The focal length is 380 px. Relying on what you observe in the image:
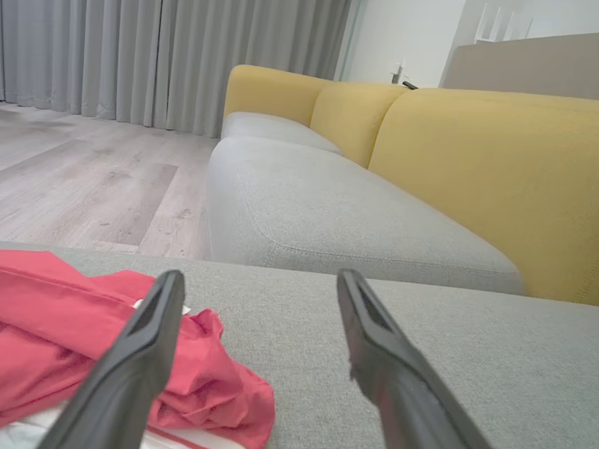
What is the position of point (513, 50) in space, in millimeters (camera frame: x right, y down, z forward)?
(764, -622, 1480)

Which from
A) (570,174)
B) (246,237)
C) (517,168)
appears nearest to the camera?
(246,237)

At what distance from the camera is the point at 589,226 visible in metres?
0.737

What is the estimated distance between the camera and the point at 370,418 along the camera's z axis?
0.242 meters

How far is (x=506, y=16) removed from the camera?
5.964ft

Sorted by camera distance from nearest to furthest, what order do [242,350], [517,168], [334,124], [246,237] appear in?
[242,350], [246,237], [517,168], [334,124]

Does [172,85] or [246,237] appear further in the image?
[172,85]

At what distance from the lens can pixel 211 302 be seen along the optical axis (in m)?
0.330

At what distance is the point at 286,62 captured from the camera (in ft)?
11.595

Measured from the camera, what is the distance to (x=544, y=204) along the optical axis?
2.714 feet

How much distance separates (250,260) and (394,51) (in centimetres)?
219.4

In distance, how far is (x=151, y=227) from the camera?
1.360 meters

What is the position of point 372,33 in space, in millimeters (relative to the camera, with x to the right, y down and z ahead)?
(504, -1349, 2855)

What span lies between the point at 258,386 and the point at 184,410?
4.5cm

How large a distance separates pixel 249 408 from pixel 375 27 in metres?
3.046

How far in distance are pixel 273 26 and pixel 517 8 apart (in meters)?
2.124

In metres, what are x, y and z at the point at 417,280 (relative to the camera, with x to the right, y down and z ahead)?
(0.209, 0.102, 0.704)

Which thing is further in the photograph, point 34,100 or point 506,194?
point 34,100

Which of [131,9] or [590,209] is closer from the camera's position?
[590,209]

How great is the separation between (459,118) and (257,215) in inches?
29.99

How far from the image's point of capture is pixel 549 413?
0.289m

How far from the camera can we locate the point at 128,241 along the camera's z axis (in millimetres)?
1219

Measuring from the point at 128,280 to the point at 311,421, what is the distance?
0.519ft
